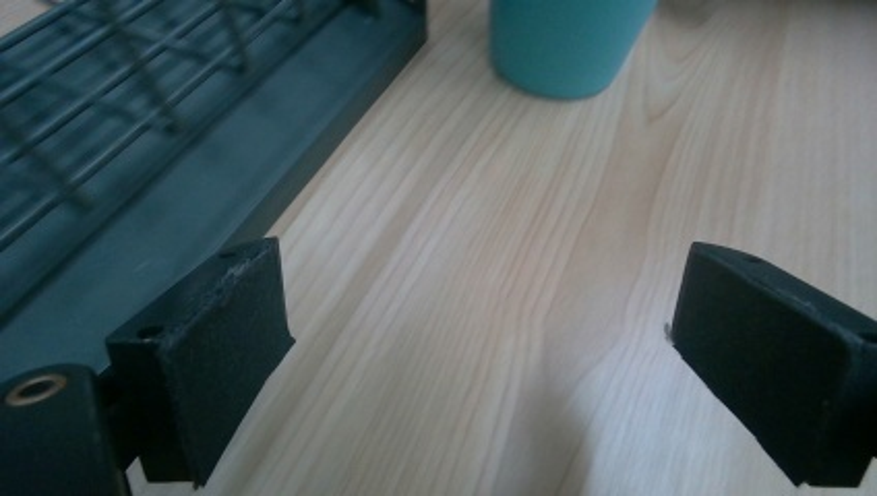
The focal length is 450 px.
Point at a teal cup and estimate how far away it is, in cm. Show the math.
Pixel: (567, 42)
Opposite edges: (491, 49), (629, 49)
Size in the image = 629 - 491 = 138 px
Actual size: about 5.5 cm
Depth = focal length * actual size / size in the image = 450 * 5.5 / 138 = 17.9 cm
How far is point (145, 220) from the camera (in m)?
0.14
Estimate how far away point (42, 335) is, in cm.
11.7
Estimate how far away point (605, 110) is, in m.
0.19
